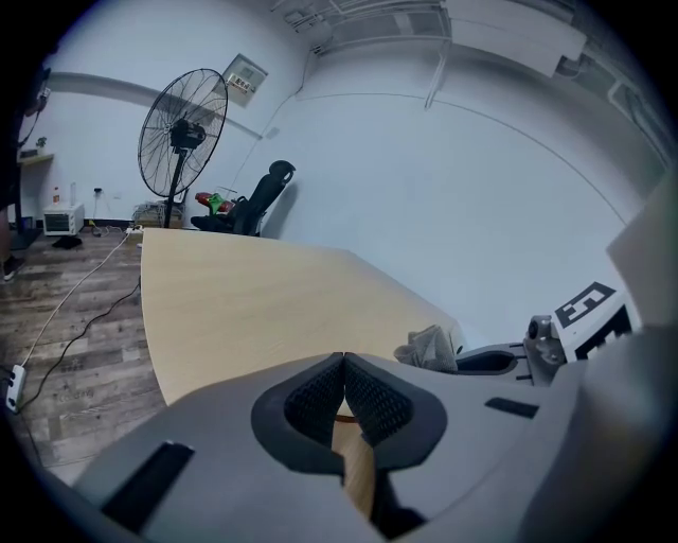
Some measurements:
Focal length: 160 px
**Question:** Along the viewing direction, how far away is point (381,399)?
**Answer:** It's roughly 6.8 cm from the lens.

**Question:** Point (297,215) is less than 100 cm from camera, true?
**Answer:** no

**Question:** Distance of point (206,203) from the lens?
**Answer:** Depth: 92.3 cm.

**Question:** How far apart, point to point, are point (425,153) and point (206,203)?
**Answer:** It's about 159.5 cm.

